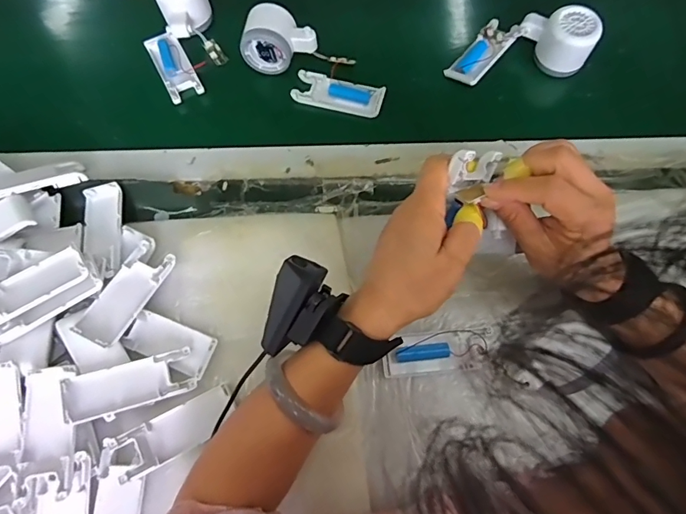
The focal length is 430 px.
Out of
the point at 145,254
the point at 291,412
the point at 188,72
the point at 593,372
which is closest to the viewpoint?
the point at 291,412

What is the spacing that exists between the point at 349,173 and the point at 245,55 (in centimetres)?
18.9

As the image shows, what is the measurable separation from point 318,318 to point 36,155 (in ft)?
1.330

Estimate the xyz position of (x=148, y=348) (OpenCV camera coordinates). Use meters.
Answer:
(-0.180, 0.085, 0.404)

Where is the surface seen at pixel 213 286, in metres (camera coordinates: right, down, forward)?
(-0.127, 0.029, 0.425)

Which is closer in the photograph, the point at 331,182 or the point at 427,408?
the point at 427,408

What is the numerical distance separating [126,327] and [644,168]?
55.5 cm

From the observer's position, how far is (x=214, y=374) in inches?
15.50

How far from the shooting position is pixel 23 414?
370 millimetres

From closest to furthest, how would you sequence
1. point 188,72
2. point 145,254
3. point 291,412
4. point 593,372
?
point 291,412 → point 593,372 → point 145,254 → point 188,72

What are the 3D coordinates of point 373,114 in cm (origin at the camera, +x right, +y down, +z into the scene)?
(3.5, -16.4, 49.4)

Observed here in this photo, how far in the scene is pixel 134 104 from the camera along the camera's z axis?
0.521 meters

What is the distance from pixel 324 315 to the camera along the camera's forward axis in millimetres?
296

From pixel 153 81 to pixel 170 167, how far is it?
0.129m

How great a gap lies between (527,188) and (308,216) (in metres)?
0.230

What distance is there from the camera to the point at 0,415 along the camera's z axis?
36.9cm

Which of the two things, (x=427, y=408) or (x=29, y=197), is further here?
(x=29, y=197)

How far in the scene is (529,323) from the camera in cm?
39.4

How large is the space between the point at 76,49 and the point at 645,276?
0.663m

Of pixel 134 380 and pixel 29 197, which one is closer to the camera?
pixel 134 380

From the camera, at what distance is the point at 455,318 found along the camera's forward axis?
418 millimetres

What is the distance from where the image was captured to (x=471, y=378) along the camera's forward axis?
392mm

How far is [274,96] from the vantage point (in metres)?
0.543
